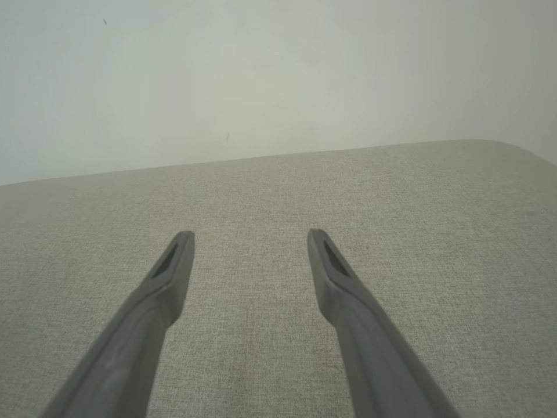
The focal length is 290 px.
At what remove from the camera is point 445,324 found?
7.22 inches

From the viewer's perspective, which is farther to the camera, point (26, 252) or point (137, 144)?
point (137, 144)

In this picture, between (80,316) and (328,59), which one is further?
(328,59)

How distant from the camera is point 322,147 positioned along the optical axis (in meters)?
0.630

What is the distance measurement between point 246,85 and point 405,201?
1.355 feet

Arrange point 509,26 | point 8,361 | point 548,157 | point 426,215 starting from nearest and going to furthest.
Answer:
point 8,361 → point 426,215 → point 509,26 → point 548,157

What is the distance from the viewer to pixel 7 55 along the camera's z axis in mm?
554

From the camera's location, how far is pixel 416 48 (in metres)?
0.540

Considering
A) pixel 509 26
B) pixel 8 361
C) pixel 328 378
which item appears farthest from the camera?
pixel 509 26

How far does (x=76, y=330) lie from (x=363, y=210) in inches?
10.78

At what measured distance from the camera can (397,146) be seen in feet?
1.505

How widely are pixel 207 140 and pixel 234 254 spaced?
443 millimetres

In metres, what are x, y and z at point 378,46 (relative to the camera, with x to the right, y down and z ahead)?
(0.179, -0.293, 0.541)

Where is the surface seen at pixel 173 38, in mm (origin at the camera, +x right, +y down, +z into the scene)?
(-197, -320, 541)

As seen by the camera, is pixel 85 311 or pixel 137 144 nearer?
pixel 85 311

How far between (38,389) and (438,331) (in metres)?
0.269

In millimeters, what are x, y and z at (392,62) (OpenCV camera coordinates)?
(210, -269, 553)

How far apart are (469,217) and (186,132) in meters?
0.546

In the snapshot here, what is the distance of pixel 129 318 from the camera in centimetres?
6.8

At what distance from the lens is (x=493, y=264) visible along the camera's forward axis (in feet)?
0.725

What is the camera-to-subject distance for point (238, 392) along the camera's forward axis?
6.30 inches

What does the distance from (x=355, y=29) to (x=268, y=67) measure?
16.7 centimetres

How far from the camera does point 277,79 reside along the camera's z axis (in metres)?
0.572
